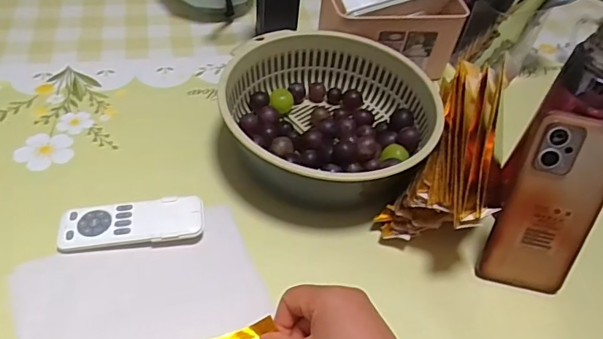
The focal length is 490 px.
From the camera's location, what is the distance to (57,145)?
52.1 cm

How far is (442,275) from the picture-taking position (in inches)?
18.10

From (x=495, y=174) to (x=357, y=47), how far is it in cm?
21.6

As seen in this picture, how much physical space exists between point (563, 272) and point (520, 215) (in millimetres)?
72

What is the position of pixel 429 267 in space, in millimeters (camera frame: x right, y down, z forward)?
(121, 93, 462)

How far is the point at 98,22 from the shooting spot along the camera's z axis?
0.69 meters

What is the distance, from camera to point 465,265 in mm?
467

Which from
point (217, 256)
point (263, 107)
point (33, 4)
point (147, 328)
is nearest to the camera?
point (147, 328)

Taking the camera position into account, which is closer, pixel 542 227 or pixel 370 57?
pixel 542 227

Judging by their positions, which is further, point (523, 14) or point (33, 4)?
point (33, 4)

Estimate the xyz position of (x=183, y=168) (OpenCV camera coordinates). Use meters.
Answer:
(-0.126, -0.001, 0.521)

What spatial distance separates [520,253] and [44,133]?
497 millimetres

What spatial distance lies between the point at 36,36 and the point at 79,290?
0.40 meters

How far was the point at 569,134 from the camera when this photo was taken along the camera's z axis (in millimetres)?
383

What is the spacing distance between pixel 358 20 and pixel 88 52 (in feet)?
1.15

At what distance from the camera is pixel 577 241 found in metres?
0.42

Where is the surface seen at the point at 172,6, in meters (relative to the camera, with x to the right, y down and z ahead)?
(-0.190, -0.241, 0.723)

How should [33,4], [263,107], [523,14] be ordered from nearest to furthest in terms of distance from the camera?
[263,107] → [523,14] → [33,4]

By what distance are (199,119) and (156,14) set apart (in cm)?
23.8

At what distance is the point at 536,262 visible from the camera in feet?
1.43

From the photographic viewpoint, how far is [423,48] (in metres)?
0.61

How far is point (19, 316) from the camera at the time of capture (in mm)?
392

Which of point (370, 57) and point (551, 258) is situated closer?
point (551, 258)
